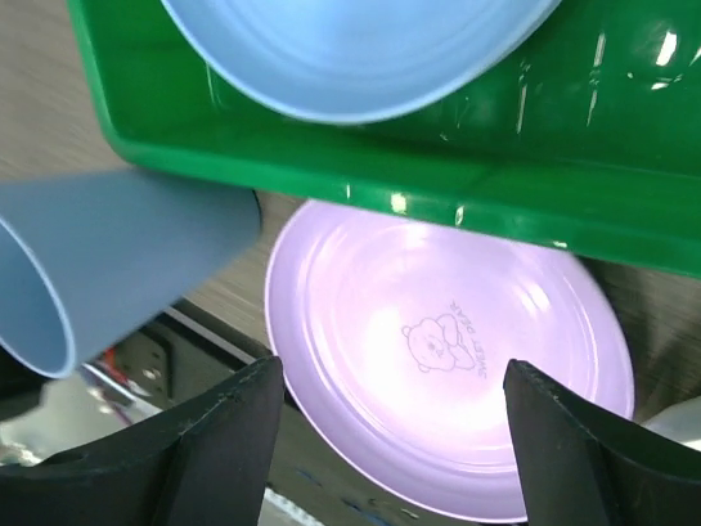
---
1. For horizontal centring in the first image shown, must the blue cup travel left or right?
Right.
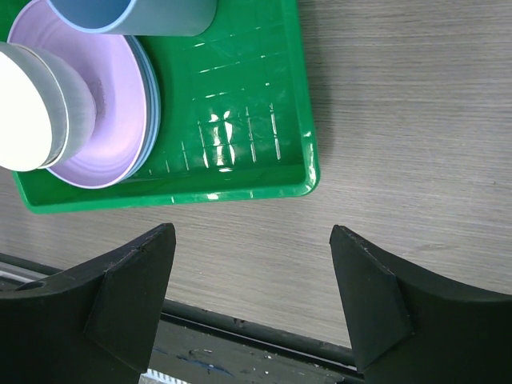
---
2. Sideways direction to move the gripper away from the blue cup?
Right.
